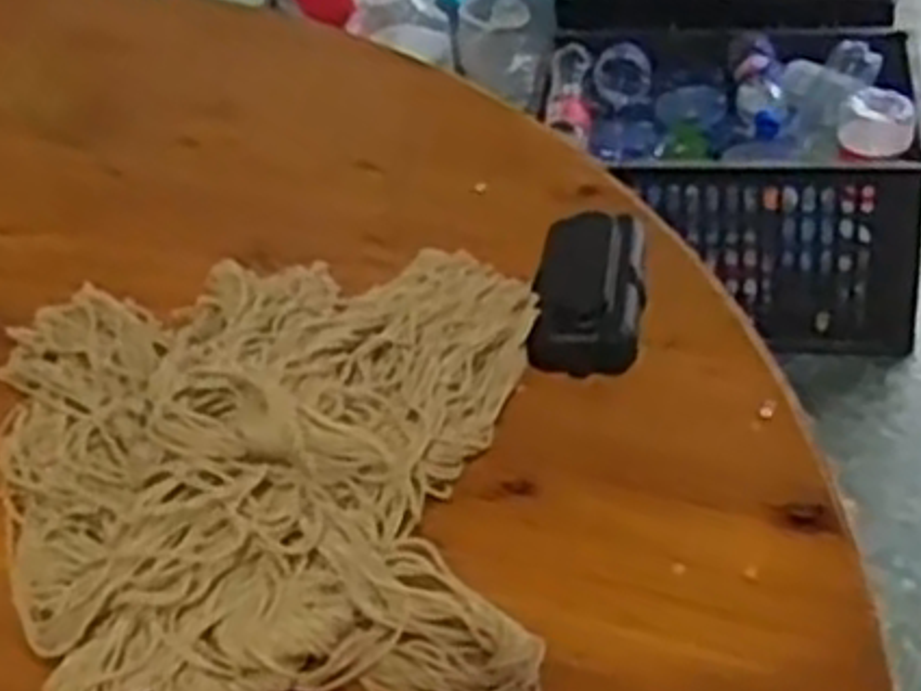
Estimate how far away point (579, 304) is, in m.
0.672
